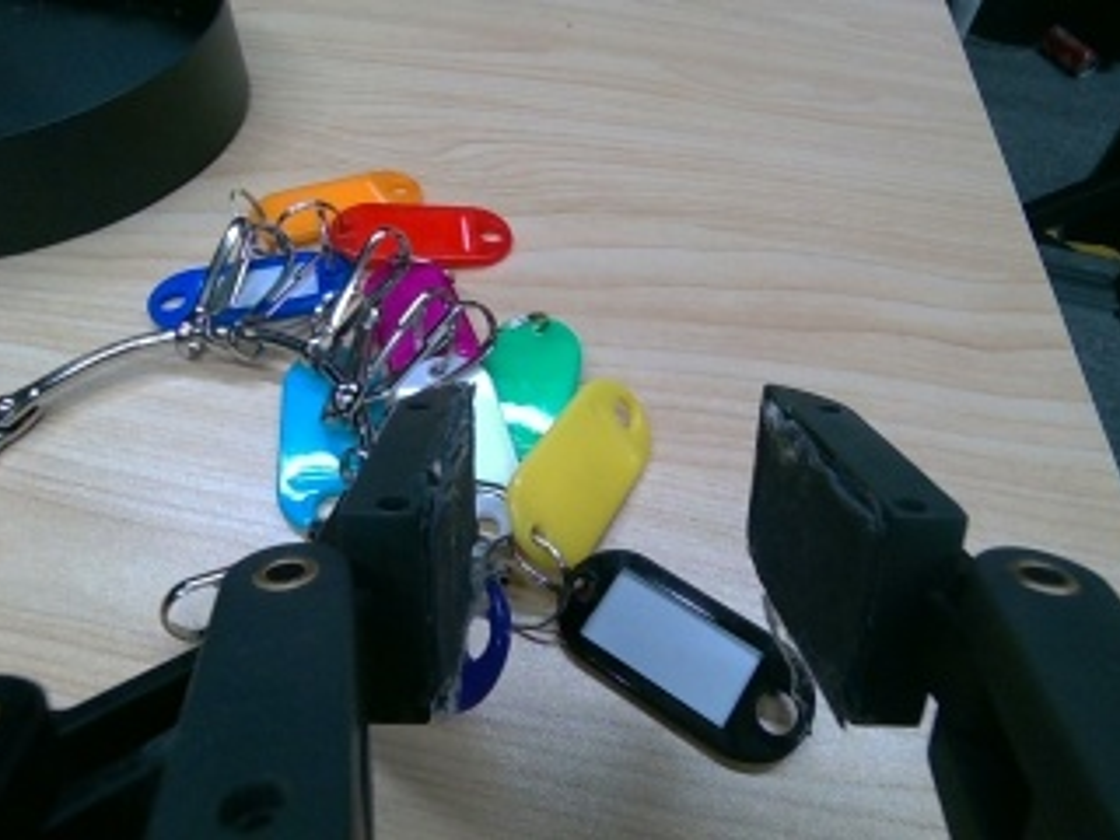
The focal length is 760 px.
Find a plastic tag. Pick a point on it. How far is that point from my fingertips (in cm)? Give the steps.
Where the fingertips would meet: at (612, 464), depth ≈ 11.2 cm
Plastic tag: at (575, 477), depth ≈ 14.6 cm
Ahead = object depth - fingertip depth = 14.6 - 11.2 = 3.4 cm
Right of the fingertips ≈ -0.4 cm
Down from the fingertips ≈ 0.5 cm
Distance = √(ahead² + right² + down²) = √(3.4² + (-0.4)² + 0.5²) = 3.5 cm
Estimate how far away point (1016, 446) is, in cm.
17.5
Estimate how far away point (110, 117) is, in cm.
18.7
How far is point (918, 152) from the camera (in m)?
0.25
